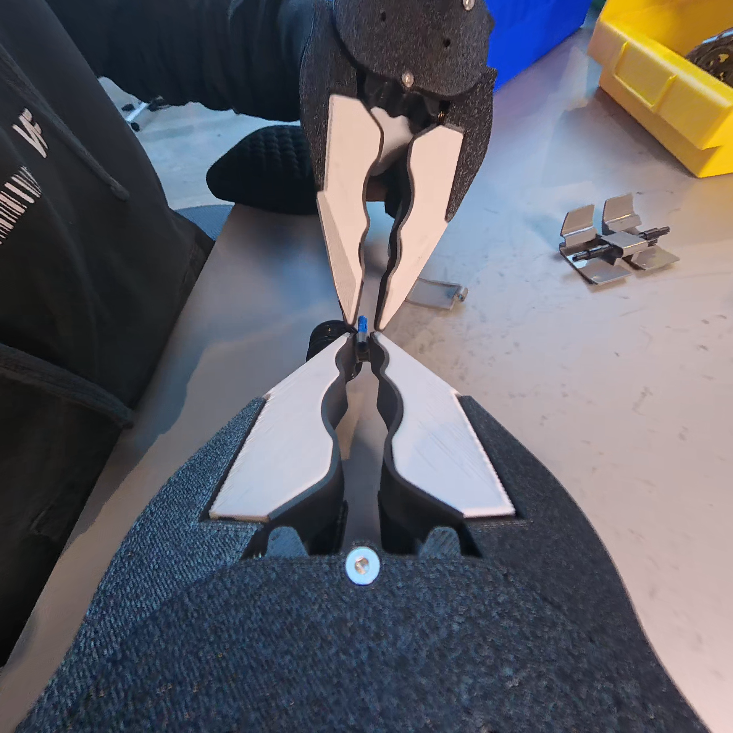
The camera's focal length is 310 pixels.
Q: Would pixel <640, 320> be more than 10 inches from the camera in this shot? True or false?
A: false
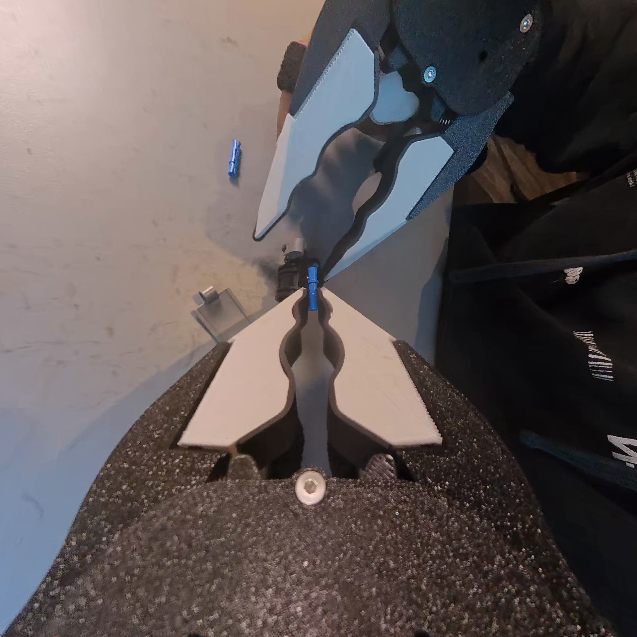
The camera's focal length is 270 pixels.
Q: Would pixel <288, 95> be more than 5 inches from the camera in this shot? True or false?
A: true
